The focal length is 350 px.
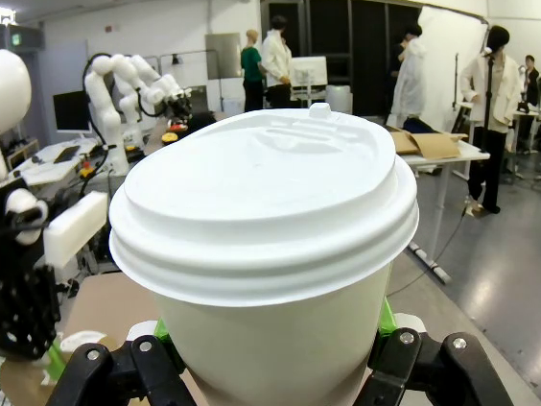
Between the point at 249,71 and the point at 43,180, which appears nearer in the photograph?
the point at 43,180

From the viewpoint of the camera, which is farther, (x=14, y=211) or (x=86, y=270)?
(x=86, y=270)

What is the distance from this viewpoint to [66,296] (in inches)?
82.05

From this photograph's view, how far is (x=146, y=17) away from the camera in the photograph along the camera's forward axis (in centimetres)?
524.7

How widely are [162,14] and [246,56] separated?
2.271 metres

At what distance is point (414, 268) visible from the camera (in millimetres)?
2215

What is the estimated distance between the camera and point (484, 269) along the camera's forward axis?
7.020ft

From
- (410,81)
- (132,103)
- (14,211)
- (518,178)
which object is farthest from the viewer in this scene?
(518,178)

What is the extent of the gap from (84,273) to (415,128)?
2346 mm

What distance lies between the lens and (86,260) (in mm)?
2184

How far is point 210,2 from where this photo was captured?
542.3 cm

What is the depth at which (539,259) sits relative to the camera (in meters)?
2.146

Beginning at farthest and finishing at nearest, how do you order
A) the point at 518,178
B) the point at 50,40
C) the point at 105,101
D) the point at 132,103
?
the point at 50,40 → the point at 518,178 → the point at 132,103 → the point at 105,101

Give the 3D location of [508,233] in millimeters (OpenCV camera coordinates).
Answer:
(2066, 267, 2530)

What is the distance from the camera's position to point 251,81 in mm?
4451

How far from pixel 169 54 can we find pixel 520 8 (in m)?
7.114

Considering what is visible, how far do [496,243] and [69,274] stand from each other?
326.2 cm

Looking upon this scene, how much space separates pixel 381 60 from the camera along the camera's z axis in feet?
21.306

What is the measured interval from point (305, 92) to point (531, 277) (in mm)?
4044

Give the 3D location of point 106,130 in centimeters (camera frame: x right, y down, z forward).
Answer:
(-94.0, -42.0, 183.5)

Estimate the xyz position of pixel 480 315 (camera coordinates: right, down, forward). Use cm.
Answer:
(124.4, 66.3, 173.8)

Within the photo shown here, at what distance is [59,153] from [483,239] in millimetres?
3470
